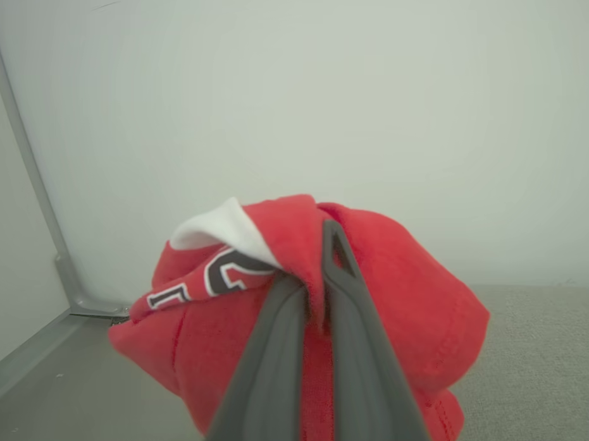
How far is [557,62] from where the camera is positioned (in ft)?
1.680

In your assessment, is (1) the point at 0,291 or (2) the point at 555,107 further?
(1) the point at 0,291

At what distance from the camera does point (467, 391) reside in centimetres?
29.9

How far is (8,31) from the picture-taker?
0.752 m

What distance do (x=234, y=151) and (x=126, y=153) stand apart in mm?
283

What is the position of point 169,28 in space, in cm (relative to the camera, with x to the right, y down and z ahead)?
(-25.0, -38.5, 66.2)

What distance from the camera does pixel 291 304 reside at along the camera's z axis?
0.077 m

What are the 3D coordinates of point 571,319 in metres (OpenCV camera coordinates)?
(0.343, 0.121, 0.359)

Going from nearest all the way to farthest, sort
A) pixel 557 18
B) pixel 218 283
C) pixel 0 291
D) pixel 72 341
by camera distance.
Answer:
pixel 218 283 → pixel 557 18 → pixel 0 291 → pixel 72 341

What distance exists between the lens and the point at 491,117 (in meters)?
0.568

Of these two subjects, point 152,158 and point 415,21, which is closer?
point 415,21

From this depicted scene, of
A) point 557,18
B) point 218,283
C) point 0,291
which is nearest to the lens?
point 218,283

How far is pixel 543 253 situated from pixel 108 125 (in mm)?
1022

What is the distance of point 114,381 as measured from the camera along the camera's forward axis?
2.522 feet

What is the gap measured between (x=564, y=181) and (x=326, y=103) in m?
0.476

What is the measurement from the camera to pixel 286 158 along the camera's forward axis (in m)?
0.696

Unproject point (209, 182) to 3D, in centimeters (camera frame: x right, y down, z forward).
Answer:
(-19.9, -9.0, 76.3)

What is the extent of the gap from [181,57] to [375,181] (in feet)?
1.558

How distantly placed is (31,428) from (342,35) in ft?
3.441

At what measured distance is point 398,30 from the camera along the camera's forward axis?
22.00 inches

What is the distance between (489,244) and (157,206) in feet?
2.596

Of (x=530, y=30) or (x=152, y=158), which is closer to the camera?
(x=530, y=30)

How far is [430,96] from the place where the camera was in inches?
22.91
